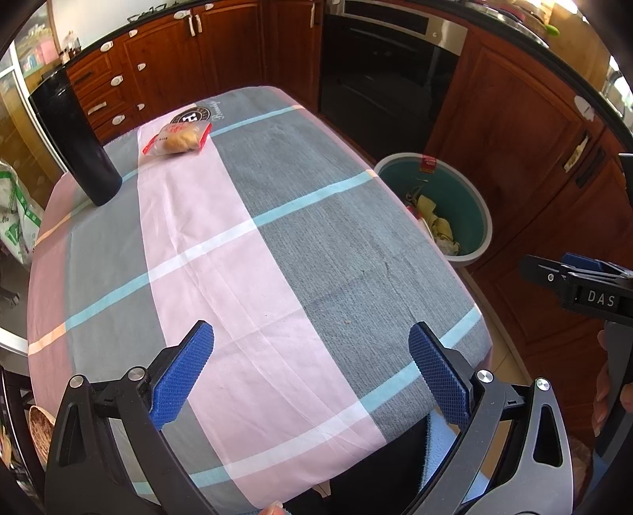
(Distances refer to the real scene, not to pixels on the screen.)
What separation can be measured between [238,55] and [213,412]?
4.975 ft

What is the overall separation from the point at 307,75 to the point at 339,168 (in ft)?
3.186

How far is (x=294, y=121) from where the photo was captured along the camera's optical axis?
0.350m

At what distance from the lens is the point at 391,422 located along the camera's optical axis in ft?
0.536

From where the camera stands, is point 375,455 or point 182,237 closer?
point 375,455

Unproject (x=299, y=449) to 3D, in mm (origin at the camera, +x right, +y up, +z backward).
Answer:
(-8, -156, -153)

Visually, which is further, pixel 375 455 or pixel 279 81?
pixel 279 81

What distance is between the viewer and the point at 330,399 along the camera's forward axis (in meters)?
0.175

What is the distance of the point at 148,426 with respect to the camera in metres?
0.043

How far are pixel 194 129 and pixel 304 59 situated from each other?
0.920m

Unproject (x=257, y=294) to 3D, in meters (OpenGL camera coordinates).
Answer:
(-0.048, -0.034, -0.218)

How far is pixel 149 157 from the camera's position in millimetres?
318

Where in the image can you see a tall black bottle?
(75,134)

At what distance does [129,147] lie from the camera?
0.333 m

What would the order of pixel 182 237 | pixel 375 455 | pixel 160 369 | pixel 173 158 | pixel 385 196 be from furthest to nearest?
pixel 173 158 > pixel 385 196 > pixel 182 237 > pixel 375 455 > pixel 160 369

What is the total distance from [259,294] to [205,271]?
0.063m

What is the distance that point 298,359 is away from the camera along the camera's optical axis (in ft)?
0.627

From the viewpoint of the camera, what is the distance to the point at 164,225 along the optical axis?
25.2 cm
